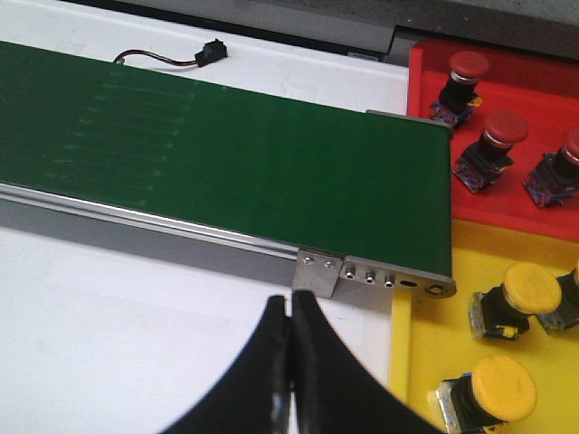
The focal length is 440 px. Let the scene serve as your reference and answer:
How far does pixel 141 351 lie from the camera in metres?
0.339

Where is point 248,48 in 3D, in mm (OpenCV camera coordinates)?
(-55, -198, 552)

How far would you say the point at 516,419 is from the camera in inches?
10.11

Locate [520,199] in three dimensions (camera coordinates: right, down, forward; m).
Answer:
(0.224, -0.008, 0.438)

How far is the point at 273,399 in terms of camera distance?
7.0 centimetres

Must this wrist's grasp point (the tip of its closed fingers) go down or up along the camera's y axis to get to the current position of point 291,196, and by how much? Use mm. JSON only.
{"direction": "up", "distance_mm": 40}

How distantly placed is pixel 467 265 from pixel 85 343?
320 millimetres

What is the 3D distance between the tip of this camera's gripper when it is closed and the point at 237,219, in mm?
214

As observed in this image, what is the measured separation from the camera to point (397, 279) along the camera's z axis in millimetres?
316

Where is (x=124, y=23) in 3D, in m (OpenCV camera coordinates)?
(-0.211, -0.232, 0.562)

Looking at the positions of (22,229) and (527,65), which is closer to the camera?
(22,229)

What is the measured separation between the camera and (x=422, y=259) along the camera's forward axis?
31.6 cm

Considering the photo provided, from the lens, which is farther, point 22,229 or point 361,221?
point 22,229

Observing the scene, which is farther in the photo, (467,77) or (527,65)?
(527,65)

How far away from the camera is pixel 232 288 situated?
0.372 meters

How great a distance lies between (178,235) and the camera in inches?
13.03

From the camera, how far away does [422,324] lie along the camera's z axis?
359 millimetres

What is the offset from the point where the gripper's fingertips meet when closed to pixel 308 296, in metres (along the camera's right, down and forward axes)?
(0.004, -0.009, -0.004)

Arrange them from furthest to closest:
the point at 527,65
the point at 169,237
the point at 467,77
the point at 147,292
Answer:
the point at 527,65, the point at 467,77, the point at 169,237, the point at 147,292

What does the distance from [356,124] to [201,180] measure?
14.5 cm

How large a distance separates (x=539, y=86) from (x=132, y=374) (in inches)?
20.77

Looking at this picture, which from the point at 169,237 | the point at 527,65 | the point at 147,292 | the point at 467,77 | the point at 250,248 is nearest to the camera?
the point at 250,248

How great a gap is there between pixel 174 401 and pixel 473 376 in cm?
20.4

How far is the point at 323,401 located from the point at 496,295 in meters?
0.302

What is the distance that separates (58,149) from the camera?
1.150ft

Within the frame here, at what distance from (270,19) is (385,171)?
29.6 centimetres

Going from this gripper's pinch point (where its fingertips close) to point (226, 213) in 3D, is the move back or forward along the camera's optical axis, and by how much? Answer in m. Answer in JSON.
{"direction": "forward", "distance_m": 0.211}
